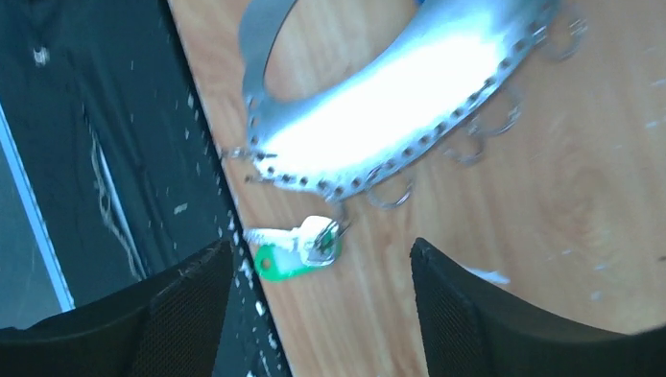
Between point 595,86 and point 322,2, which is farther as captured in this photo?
point 322,2

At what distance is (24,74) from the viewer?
0.788 feet

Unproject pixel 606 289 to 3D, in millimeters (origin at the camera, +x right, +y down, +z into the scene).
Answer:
(129, 48, 191)

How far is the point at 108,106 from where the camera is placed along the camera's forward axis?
0.233 metres

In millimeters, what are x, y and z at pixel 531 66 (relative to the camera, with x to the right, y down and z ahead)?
(91, -56, 188)

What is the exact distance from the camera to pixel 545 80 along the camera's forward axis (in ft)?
0.615

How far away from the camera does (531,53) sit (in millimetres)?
187

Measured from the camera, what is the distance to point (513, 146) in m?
0.193

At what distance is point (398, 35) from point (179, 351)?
0.166 m

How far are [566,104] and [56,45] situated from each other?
0.271m

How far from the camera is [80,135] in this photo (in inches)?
9.32

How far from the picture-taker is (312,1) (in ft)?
0.675

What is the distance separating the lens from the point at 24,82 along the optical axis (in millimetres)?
241

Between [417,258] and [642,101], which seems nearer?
[417,258]

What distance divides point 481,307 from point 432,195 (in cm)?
12.4

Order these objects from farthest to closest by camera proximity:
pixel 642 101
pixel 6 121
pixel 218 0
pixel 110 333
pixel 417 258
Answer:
1. pixel 6 121
2. pixel 218 0
3. pixel 642 101
4. pixel 417 258
5. pixel 110 333

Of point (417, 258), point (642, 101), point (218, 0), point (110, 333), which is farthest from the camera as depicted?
point (218, 0)

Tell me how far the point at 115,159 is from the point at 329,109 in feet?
0.418

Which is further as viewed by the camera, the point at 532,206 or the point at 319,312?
the point at 319,312

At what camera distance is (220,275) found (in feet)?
0.405

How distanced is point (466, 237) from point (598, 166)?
0.067 m

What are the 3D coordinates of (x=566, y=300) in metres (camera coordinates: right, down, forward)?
(0.112, 0.054, 0.195)

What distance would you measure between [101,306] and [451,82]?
0.166 metres
